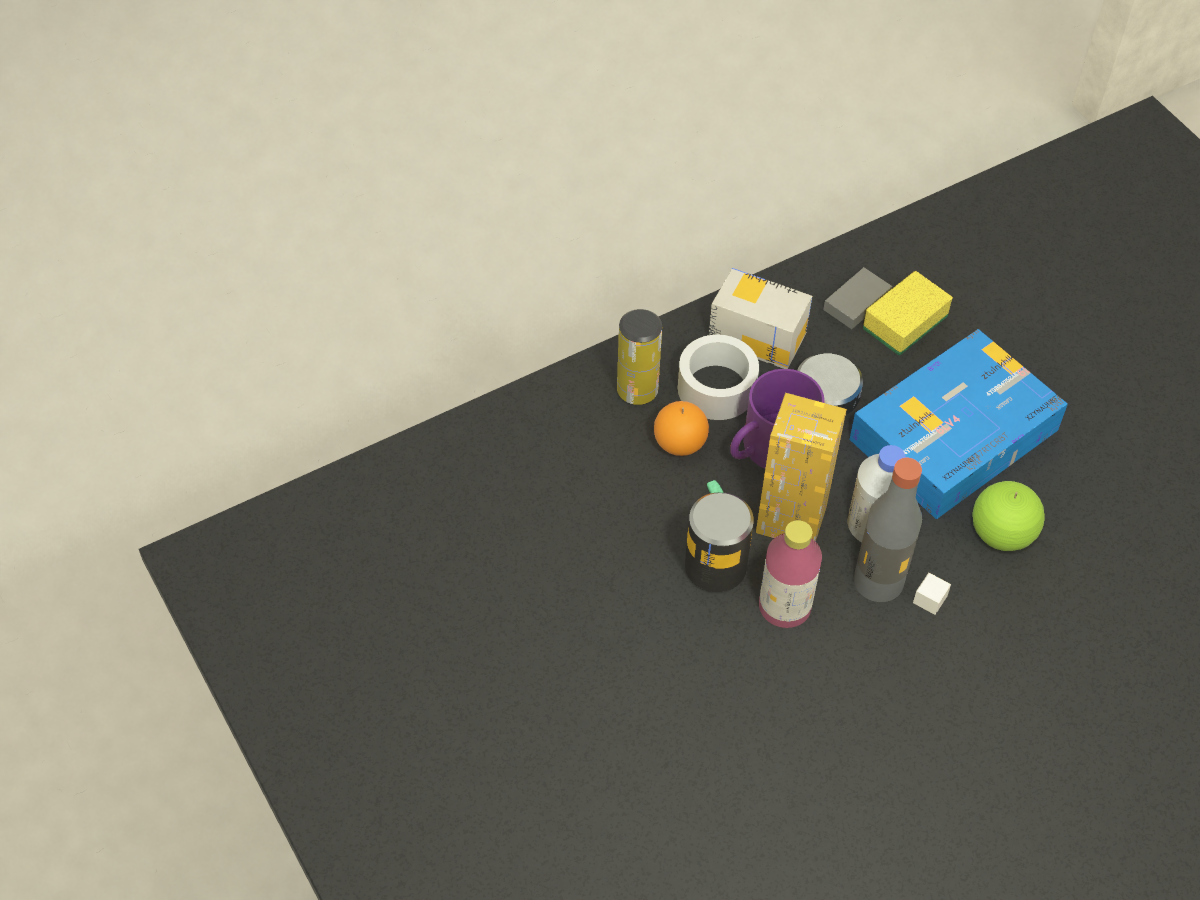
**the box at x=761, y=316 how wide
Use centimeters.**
9cm

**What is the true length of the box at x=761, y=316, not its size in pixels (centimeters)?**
12cm

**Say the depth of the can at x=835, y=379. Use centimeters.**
229cm

